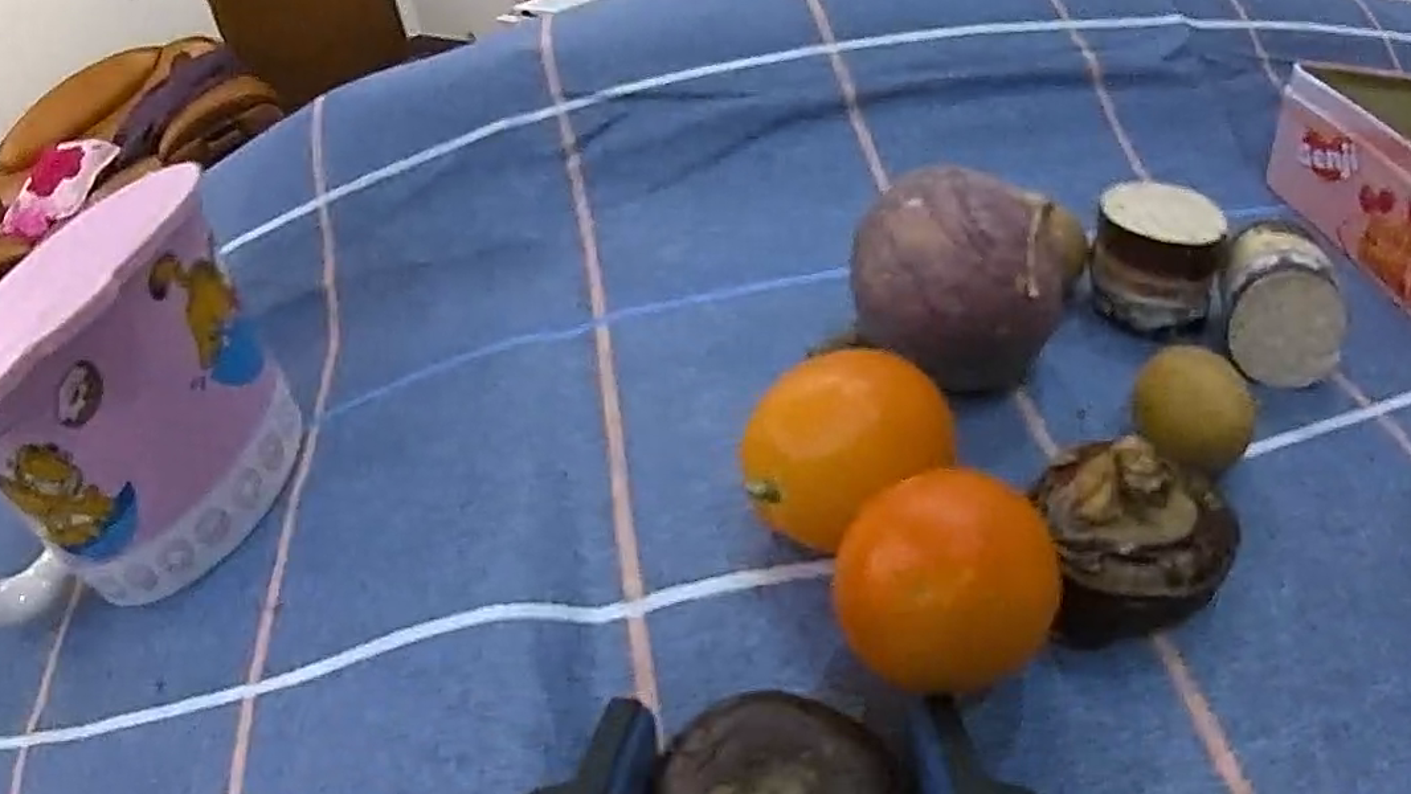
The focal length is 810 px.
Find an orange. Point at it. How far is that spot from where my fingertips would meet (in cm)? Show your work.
Where the fingertips would meet: pixel (774, 730), depth: about 13.1 cm
Orange: pixel (944, 584), depth: about 10.5 cm
Ahead = object depth - fingertip depth = 10.5 - 13.1 = -2.6 cm
Right of the fingertips: about 2.2 cm
Down from the fingertips: about -2.6 cm
Straight-line distance = sqrt(ahead^2 + right^2 + down^2) = sqrt((-2.6)^2 + 2.2^2 + (-2.6)^2) = 4.3 cm
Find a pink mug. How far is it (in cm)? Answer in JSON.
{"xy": [113, 387], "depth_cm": 13.1}
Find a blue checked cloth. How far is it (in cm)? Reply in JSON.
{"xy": [532, 267], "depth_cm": 22.5}
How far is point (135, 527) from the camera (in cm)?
15.0
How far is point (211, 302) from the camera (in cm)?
15.5
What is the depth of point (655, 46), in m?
0.232
